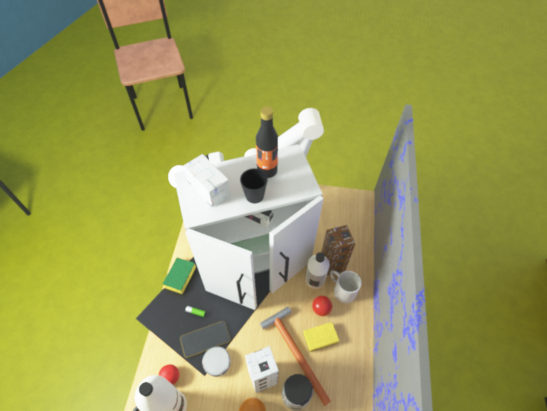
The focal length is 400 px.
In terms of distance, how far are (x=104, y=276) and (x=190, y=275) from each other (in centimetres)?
126.3

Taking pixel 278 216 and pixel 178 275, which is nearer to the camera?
pixel 278 216

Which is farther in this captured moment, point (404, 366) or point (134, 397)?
point (134, 397)

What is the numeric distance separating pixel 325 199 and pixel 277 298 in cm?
45.6

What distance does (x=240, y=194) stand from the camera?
1.124 meters

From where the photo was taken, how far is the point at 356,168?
2896 mm

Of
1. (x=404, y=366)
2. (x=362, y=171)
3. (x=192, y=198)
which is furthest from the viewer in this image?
(x=362, y=171)

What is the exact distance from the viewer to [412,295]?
940 mm

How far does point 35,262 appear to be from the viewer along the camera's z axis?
2470 millimetres

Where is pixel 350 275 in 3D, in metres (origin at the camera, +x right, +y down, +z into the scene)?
(0.259, 0.234, 1.351)

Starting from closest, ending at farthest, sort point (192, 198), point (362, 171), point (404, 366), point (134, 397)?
point (404, 366), point (192, 198), point (134, 397), point (362, 171)

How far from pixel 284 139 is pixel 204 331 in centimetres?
68.2

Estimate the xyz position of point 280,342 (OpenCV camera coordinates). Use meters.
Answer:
(0.023, 0.442, 1.299)

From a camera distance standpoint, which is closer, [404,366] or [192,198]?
[404,366]

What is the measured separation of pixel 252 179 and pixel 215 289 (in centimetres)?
44.3

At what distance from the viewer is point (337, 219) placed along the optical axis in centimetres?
155.8

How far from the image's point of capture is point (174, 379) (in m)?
1.191

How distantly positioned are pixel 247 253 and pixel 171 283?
474 millimetres

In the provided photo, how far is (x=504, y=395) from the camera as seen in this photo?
207.4 cm

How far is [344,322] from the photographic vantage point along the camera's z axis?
1.336 m

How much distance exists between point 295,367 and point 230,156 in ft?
6.373

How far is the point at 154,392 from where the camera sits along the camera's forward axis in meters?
0.953

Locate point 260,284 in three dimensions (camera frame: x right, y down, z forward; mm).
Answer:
(-44, 277, 1407)
